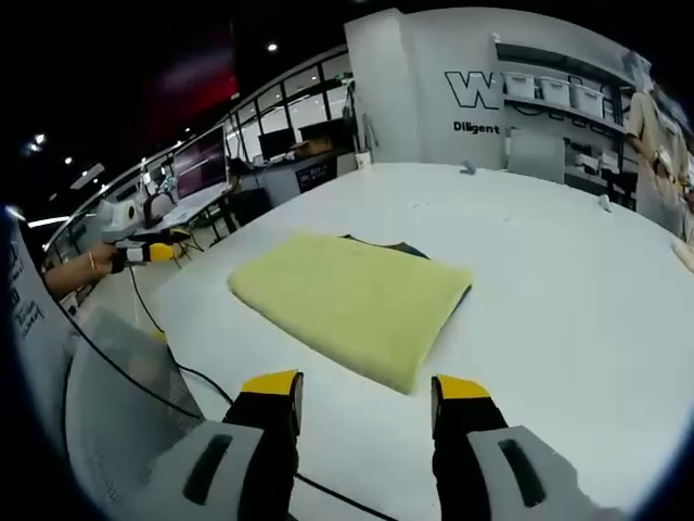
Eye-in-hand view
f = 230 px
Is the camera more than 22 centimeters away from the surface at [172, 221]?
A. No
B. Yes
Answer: B
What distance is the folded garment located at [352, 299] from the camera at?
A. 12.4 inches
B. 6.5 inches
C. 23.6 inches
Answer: A
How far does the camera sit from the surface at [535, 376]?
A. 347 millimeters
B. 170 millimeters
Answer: B
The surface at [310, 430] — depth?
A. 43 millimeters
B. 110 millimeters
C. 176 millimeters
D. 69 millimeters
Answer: C
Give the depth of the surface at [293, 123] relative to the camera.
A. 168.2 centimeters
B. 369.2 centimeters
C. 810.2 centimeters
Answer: B
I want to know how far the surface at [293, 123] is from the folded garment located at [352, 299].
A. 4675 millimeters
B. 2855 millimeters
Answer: A
